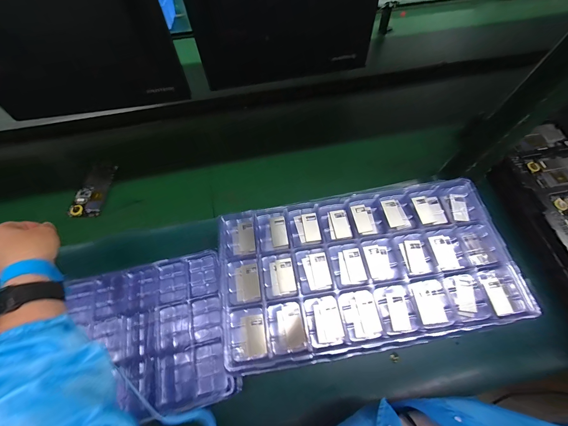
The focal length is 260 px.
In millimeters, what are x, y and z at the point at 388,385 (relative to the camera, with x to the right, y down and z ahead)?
(157, 259, 382)

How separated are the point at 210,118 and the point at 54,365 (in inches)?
22.58

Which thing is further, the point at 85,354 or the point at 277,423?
the point at 277,423

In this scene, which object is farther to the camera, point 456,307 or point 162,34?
point 162,34

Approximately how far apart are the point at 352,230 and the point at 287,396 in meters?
0.269

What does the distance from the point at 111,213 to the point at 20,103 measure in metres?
0.303

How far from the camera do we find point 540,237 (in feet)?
1.424

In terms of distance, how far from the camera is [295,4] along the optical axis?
18.42 inches

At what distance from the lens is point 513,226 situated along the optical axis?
453 millimetres

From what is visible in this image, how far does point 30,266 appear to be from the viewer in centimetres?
28.1

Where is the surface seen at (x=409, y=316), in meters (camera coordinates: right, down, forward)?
(0.156, 0.128, 0.318)

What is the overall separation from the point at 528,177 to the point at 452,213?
0.770ft

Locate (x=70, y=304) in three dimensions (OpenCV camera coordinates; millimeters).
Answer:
(-315, 136, 378)

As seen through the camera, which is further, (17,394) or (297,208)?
(297,208)

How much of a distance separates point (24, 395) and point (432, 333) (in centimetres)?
40.0

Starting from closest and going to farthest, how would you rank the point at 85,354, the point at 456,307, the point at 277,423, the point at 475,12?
the point at 85,354 → the point at 456,307 → the point at 277,423 → the point at 475,12

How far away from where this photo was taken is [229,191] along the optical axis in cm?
62.3

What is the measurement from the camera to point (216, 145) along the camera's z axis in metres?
0.685

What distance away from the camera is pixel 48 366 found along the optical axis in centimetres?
22.2

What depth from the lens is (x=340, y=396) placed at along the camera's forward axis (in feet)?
1.276

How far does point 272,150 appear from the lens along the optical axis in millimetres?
688

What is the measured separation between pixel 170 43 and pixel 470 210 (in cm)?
60.0

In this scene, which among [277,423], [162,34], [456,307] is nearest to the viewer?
[456,307]
